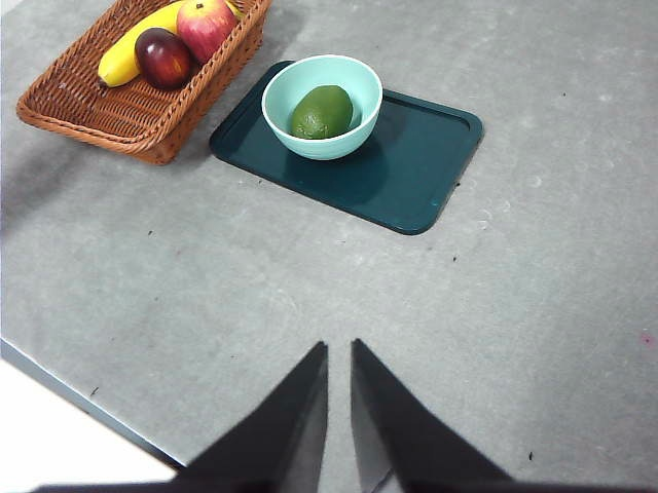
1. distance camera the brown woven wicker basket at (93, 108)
about 56.2 cm
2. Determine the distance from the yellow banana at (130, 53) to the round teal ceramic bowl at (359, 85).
about 27.5 cm
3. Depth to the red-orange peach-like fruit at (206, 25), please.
about 52.3 cm
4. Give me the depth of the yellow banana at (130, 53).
about 54.1 cm
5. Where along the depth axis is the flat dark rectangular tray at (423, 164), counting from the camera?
about 47.3 cm
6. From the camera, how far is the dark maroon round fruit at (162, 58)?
about 52.0 cm
